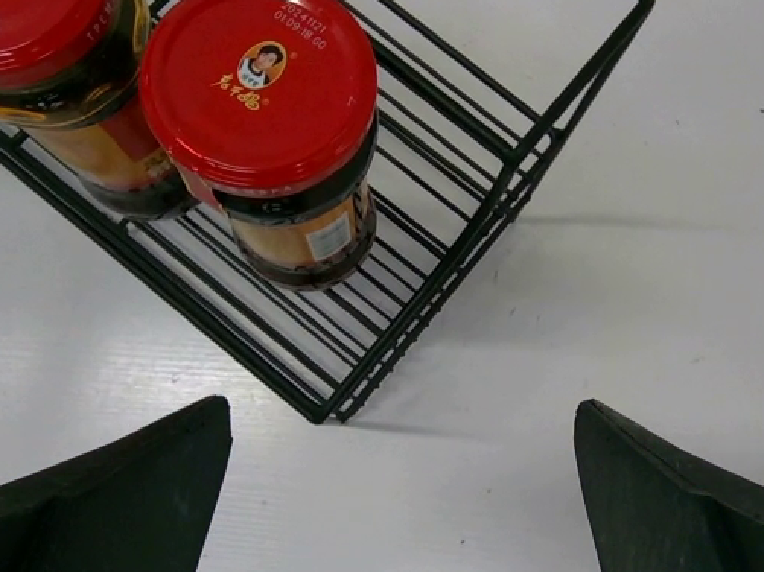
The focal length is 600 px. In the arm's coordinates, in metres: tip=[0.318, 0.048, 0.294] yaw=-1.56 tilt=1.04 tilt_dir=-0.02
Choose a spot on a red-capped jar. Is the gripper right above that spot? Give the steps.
Red-capped jar: pixel (261, 88)
Where the gripper would land: (400, 426)
Offset right in the image ≈ -0.039 m
Offset up in the image ≈ 0.088 m
Image right, in the arm's axes = (cos(yaw), sin(yaw)) = (cos(-1.56), sin(-1.56)) = (0.011, -1.000)
Image up, in the arm's axes = (-sin(yaw), cos(yaw)) = (1.000, 0.011)
Move = offset right * image right + offset up * image up = -0.039 * (0.011, -1.000) + 0.088 * (1.000, 0.011) = (0.088, 0.040) m
Goal = tip + move = (0.318, 0.048) + (0.088, 0.040) = (0.406, 0.088) m
Length of the move = sqrt(0.088^2 + 0.040^2) = 0.097 m
Lined up (within 0.02 m)? 0.097 >= 0.02, so no
